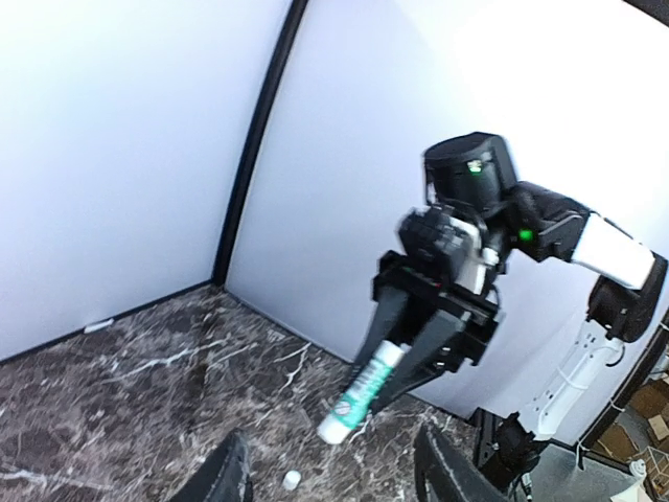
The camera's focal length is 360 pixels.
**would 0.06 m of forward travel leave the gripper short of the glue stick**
yes

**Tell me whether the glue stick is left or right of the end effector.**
right

